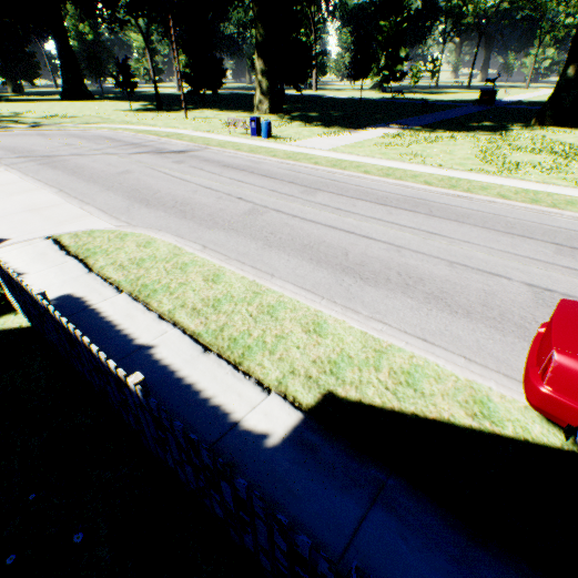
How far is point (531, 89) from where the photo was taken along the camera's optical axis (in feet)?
252

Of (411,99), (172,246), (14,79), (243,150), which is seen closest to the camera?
(172,246)

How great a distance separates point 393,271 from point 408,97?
60.2 metres

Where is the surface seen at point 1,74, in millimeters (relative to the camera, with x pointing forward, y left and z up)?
(69001, 55192, 41205)

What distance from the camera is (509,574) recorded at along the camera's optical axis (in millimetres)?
3085

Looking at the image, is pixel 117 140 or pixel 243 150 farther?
pixel 117 140

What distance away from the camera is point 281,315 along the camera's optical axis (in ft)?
20.8

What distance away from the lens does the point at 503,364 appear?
538cm

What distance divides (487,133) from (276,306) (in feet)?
82.9

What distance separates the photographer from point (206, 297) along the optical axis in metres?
6.88

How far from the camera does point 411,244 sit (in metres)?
9.04

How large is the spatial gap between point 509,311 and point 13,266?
34.2 ft

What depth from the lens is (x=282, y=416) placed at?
453cm

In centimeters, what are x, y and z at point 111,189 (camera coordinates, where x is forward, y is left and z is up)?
(1349, 668, 377)

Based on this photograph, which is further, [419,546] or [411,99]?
[411,99]

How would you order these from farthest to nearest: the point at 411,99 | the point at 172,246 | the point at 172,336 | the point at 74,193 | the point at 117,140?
1. the point at 411,99
2. the point at 117,140
3. the point at 74,193
4. the point at 172,246
5. the point at 172,336

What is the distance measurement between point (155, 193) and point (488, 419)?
1236 centimetres

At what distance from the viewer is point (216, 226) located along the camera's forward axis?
33.6 feet

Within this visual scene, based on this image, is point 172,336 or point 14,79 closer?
point 172,336

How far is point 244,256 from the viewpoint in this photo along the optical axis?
28.3ft

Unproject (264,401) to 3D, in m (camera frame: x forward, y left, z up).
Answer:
(4.75, 0.32, -1.49)

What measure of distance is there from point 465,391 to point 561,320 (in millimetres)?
1481

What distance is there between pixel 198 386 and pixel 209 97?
64245mm
